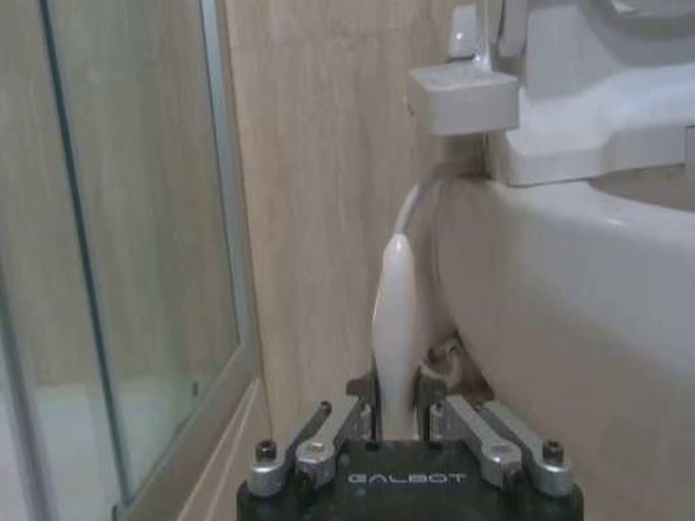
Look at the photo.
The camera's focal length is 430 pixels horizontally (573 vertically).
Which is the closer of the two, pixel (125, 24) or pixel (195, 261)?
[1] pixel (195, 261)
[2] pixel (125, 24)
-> 2
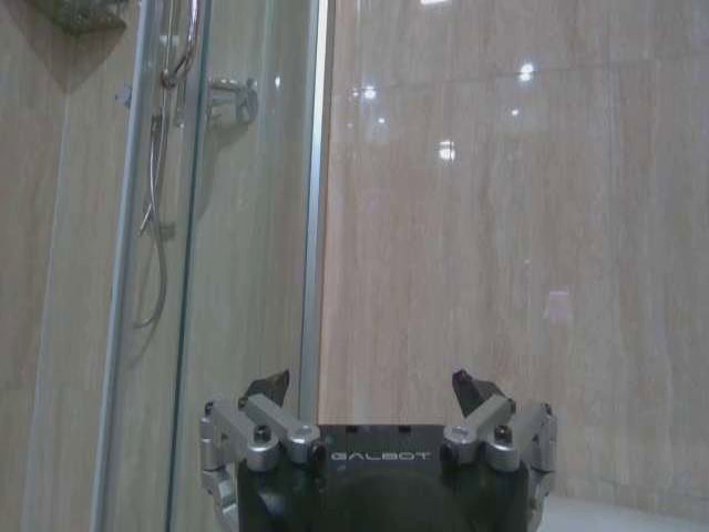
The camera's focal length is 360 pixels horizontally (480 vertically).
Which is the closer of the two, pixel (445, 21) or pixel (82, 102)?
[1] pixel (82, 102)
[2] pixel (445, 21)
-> 2
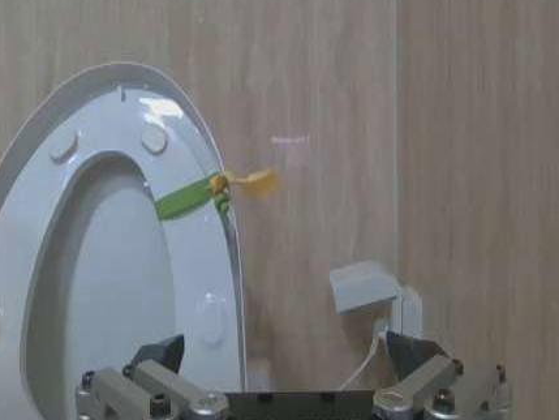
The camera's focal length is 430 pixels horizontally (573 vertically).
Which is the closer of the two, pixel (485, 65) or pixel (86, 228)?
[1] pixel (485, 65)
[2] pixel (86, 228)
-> 1
